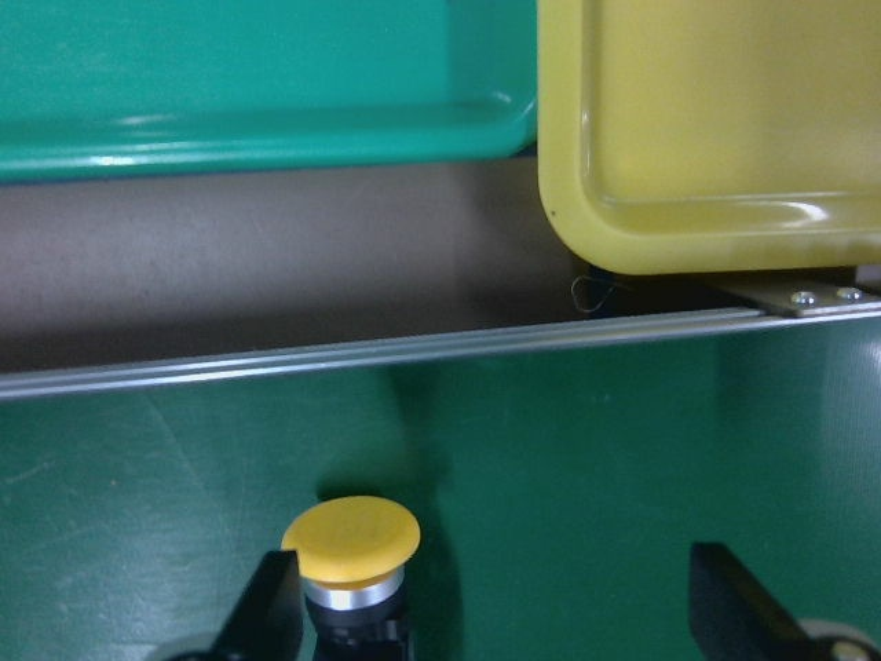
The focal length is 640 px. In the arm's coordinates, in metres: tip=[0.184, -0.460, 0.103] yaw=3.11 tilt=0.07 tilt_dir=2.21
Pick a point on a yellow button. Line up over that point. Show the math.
Yellow button: pixel (351, 540)
Spot straight below the gripper: (475, 493)
Offset right in the image ≈ -0.039 m
Offset up in the image ≈ -0.010 m
Image right, in the arm's axes = (cos(yaw), sin(yaw)) = (cos(3.11), sin(3.11)) = (-1.000, 0.032)
Image up, in the arm's axes = (-sin(yaw), cos(yaw)) = (-0.032, -1.000)
Move = offset right * image right + offset up * image up = -0.039 * (-1.000, 0.032) + (-0.010) * (-0.032, -1.000) = (0.039, 0.009) m
New position = tip + move = (0.184, -0.460) + (0.039, 0.009) = (0.223, -0.451) m
Length of the move = sqrt(0.039^2 + 0.009^2) = 0.040 m
Lined up to begin with (within 0.02 m)? 0.040 >= 0.02, so no
